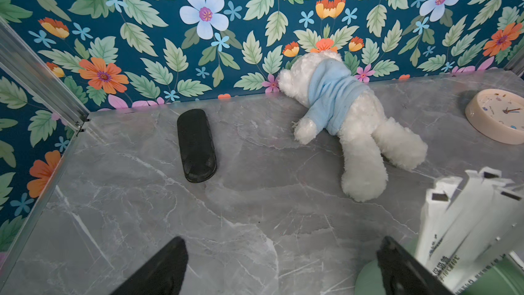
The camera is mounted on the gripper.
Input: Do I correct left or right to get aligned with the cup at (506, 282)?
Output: Right
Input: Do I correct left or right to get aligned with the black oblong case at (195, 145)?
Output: Left
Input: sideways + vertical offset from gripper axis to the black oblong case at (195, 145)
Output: 170 millimeters to the left; 112 millimeters down
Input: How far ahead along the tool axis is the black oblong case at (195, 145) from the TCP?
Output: 274 millimeters
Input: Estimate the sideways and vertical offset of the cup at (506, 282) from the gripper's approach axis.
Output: 183 millimeters to the right; 95 millimeters down
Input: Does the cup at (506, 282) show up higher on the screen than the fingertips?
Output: No
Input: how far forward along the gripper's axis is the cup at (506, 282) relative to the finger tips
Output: 37 millimeters
